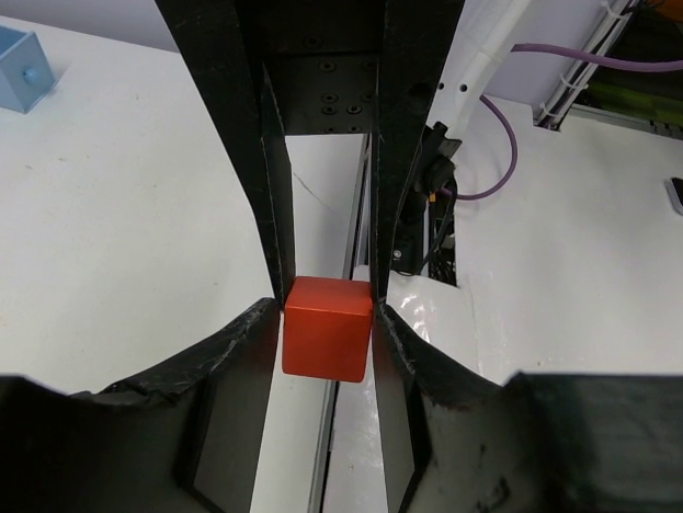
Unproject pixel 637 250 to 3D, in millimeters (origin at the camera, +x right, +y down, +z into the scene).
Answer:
(418, -8, 603)

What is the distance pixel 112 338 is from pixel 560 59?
729 mm

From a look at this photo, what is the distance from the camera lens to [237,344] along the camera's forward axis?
10.0cm

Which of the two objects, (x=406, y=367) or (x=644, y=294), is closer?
(x=406, y=367)

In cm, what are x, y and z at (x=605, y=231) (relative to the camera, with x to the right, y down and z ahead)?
(37.9, -3.5, 61.4)

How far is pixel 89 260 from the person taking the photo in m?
0.46

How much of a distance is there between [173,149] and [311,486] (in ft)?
1.45

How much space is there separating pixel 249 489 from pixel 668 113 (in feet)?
9.62

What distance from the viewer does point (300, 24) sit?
0.13 meters

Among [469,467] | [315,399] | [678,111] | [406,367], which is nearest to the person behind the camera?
[469,467]

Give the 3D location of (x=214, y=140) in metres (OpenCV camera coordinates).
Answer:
(-0.174, -0.158, 0.590)

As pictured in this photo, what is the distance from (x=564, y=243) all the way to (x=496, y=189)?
119mm

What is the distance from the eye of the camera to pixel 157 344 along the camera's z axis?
42.2cm

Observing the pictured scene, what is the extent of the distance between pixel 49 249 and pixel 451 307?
449 millimetres

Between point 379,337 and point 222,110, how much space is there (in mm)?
81

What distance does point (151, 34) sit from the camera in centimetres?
70.4

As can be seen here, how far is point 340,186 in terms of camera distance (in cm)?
57.9

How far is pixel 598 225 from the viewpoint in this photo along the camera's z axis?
24.35 inches

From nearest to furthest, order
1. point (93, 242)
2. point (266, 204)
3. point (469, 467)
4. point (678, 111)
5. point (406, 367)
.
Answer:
point (469, 467)
point (406, 367)
point (266, 204)
point (93, 242)
point (678, 111)

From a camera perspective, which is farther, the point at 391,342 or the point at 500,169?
the point at 500,169

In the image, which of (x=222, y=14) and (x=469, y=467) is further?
(x=222, y=14)

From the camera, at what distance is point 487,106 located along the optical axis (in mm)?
729

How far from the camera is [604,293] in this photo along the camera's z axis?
1.811 feet
